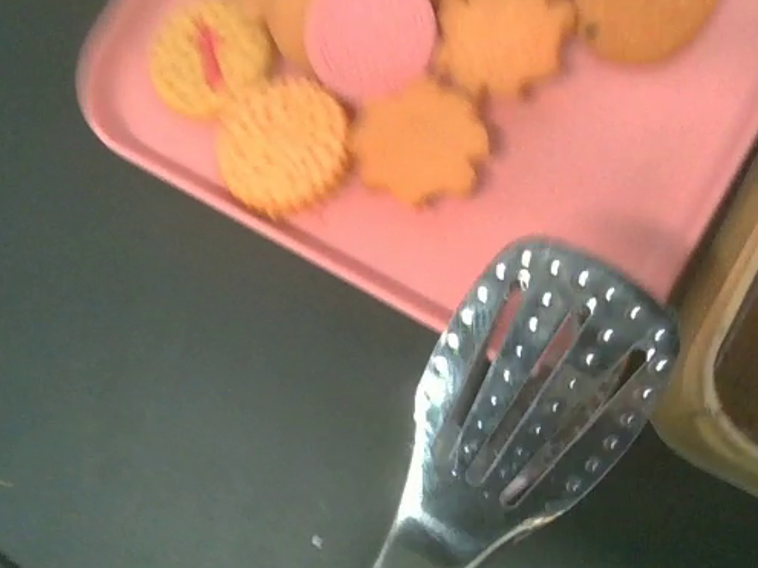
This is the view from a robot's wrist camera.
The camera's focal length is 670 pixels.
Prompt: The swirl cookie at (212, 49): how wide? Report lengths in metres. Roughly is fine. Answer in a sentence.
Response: The real-world width of the swirl cookie at (212, 49) is close to 0.04 m.

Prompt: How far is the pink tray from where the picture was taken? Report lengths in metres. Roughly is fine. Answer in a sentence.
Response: By my estimate, the pink tray is 0.21 m from the camera.

